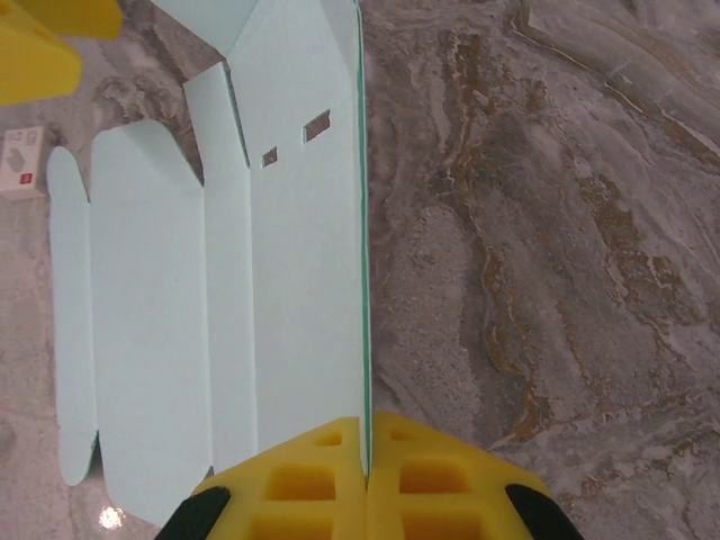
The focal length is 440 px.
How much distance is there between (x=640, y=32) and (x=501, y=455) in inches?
13.72

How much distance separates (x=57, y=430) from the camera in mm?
287

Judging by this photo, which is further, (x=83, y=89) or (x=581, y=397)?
(x=83, y=89)

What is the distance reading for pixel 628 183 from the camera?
31.6 cm

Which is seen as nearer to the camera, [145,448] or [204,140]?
[204,140]

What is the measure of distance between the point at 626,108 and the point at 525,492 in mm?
361

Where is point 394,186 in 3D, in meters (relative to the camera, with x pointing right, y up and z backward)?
(0.024, 0.062, -0.326)

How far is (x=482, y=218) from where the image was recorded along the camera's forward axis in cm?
31.4

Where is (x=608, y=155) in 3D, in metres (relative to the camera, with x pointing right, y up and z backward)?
(0.183, 0.085, -0.323)

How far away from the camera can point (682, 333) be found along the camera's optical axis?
283mm

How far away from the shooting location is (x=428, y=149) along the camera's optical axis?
333 millimetres

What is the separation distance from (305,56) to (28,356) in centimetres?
30.3

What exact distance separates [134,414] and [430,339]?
18.6 cm

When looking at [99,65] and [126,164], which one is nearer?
[126,164]

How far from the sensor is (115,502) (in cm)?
27.0

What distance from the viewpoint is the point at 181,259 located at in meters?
0.229

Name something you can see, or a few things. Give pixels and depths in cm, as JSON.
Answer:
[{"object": "paper box", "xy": [281, 281], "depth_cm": 15.6}, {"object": "tag", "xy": [21, 161], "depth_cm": 33.3}]

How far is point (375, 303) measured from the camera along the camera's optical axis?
0.302m
